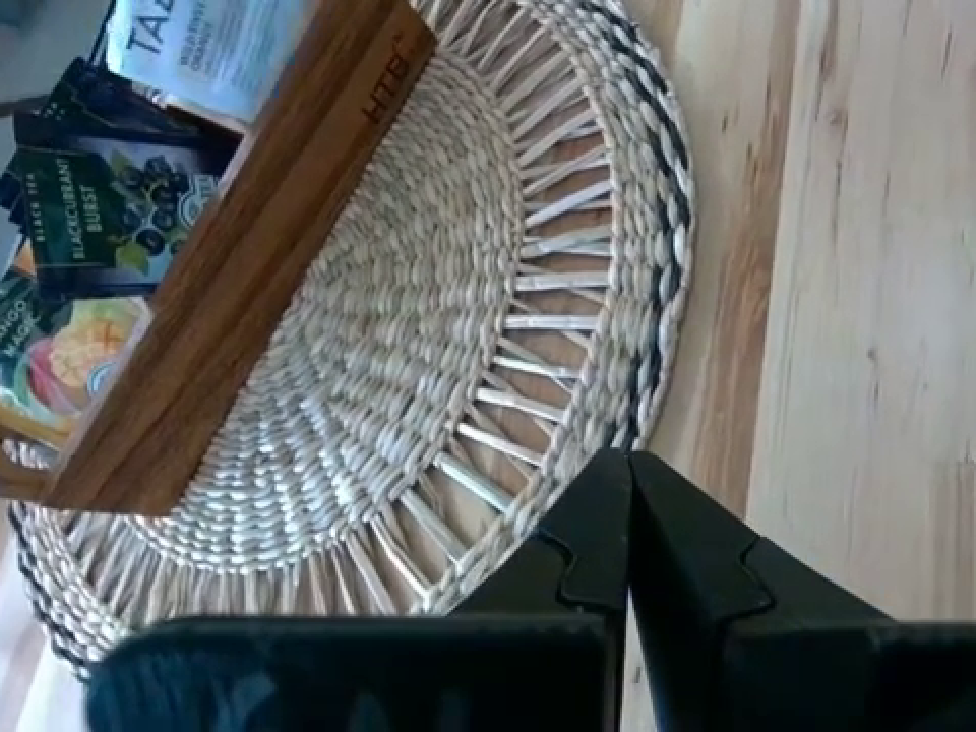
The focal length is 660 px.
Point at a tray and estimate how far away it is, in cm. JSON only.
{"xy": [226, 265], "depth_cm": 26.5}
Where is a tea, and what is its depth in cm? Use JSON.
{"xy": [96, 214], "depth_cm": 23.8}
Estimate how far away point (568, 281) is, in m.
0.232
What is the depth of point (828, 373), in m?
0.190
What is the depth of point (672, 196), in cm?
22.4
